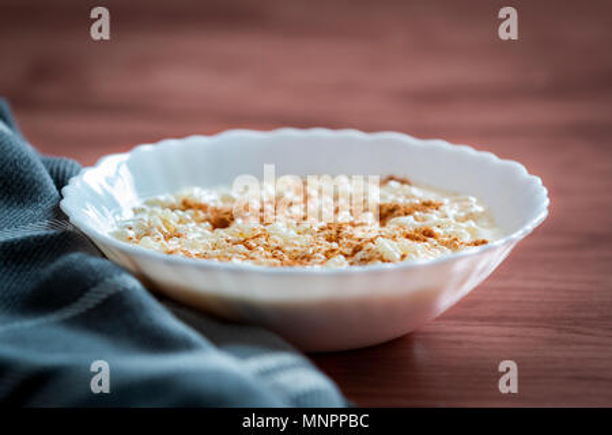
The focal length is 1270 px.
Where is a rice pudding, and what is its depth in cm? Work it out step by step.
Location: (305, 235)
Edges: (112, 233), (495, 227)
Apparent size = sqrt((495 - 112)^2 + (233 - 227)^2) = 383 px
Actual size: about 13.3 cm
Depth = focal length * actual size / apparent size = 1270 * 13.3 / 383 = 44.1 cm
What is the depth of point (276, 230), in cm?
43.2
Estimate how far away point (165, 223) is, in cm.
44.9
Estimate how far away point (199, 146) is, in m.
0.520
